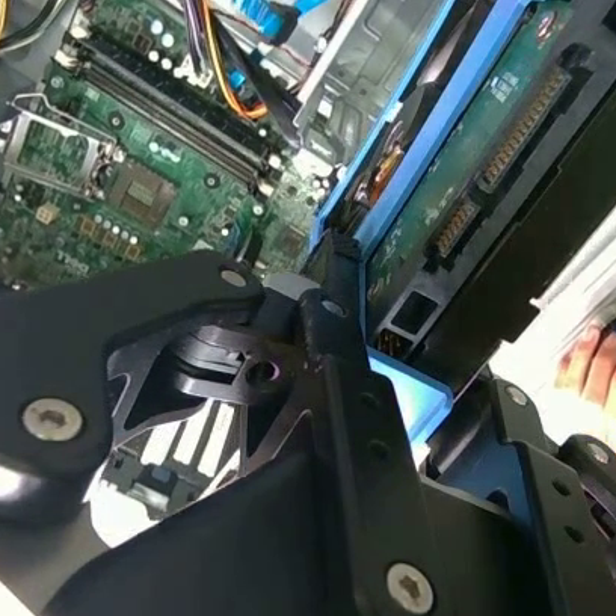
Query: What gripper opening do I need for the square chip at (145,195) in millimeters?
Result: 41 millimeters.
